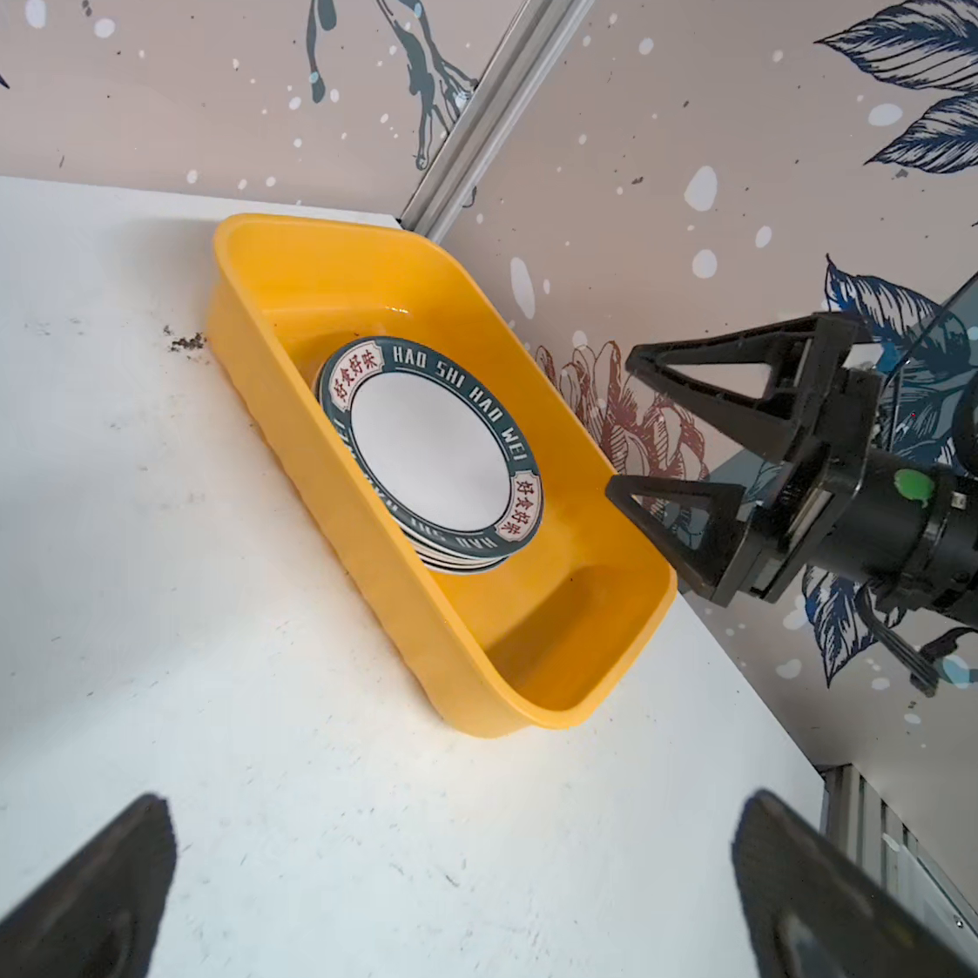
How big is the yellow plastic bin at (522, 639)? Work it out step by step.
Real size ≈ 35.4 cm
Edges: (287, 218), (597, 705)
Size in pixels = sqrt((597 - 287)^2 + (705 - 218)^2) = 577 px
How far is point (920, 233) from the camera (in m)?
0.453
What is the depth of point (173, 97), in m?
0.430
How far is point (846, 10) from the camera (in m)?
0.448
